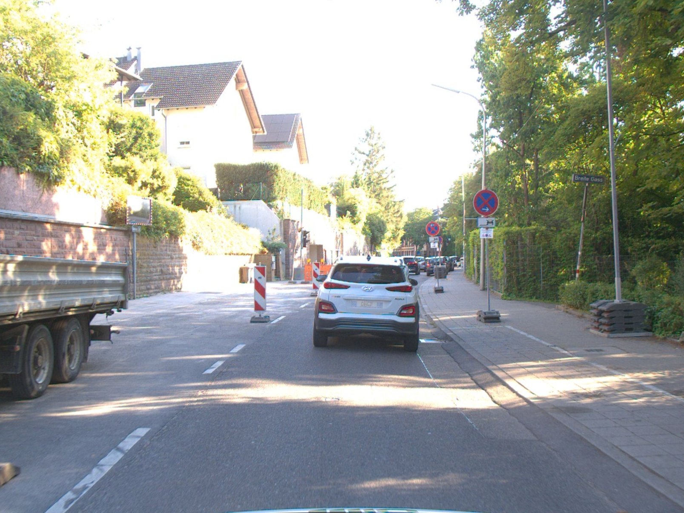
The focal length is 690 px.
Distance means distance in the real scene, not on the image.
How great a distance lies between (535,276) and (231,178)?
89.8 ft

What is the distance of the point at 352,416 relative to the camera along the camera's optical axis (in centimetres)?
680

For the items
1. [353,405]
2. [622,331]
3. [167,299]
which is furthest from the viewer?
[167,299]

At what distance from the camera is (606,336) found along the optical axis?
12.5 metres

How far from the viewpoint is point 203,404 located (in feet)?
23.2

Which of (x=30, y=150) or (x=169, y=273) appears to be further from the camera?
(x=169, y=273)

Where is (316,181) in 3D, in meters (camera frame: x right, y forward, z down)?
(-2.48, 67.00, -6.97)

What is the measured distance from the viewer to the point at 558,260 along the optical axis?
1098 inches

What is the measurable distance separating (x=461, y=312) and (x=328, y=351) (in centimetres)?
793

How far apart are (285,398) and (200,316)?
1056 centimetres

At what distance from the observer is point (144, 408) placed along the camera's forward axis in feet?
22.6

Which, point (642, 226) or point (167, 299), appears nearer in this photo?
point (167, 299)

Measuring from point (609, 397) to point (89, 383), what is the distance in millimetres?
6000

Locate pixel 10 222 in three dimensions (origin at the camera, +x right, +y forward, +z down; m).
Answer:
(-7.83, 16.09, -0.78)

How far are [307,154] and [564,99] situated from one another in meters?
51.7

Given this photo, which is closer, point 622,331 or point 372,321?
point 372,321

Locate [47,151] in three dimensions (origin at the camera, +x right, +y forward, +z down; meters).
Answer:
(-8.18, 18.99, -2.77)

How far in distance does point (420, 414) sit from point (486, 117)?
27.0 m

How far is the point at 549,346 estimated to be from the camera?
37.6ft

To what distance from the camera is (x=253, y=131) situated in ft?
189

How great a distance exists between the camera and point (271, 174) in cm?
4730

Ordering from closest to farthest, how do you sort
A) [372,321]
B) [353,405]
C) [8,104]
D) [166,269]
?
[353,405], [372,321], [8,104], [166,269]

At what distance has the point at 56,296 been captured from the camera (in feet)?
24.6
